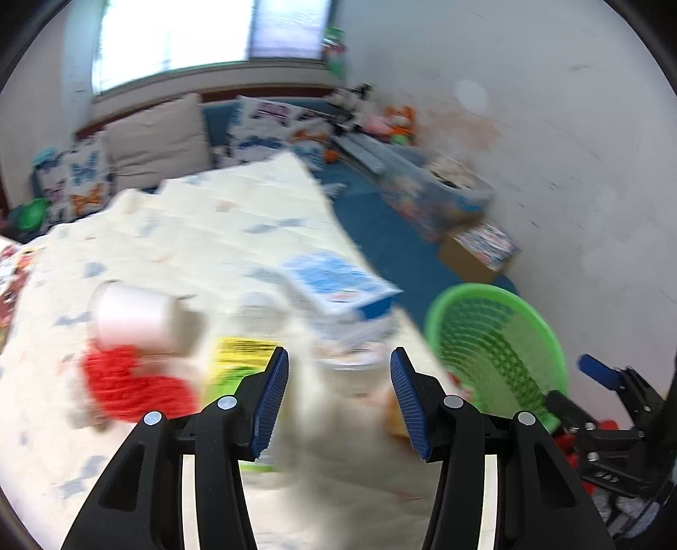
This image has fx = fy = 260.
How far off is the spot at (x=469, y=367) from whoever took this picture? I need it in mm. 493
How far back from the lens is the spot at (x=496, y=133)? I need it in mm. 742
How far off is the spot at (x=300, y=349) from the spot at (x=160, y=351)? I need it in mm. 128
depth of the spot at (x=300, y=349)
I need it in mm. 235
How far away does the spot at (x=516, y=305) sit from the point where this was shot? I need it in mm. 376
The spot at (x=267, y=248) — depth? I need it in mm. 326
Any idea how far the spot at (x=252, y=305) is from the spot at (x=496, y=133)? I need it in mm. 1052
Report the depth difference of the spot at (x=252, y=305) with respect to the spot at (x=160, y=351). I need it in mm. 83
